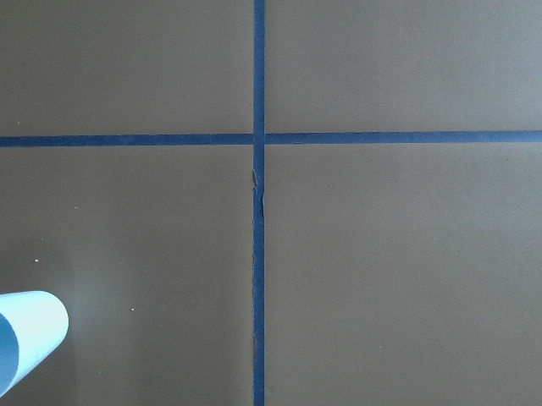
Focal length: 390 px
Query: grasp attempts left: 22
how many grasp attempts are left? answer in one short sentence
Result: there are 22 grasp attempts left.
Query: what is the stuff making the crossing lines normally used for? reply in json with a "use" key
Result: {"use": "marking off areas or masking edges"}
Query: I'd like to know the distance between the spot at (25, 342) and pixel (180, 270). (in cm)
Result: about 12.8 cm
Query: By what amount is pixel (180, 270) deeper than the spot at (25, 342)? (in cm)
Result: about 7.5 cm
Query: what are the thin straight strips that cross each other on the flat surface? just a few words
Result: strips of tape
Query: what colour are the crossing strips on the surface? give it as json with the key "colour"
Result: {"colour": "blue"}
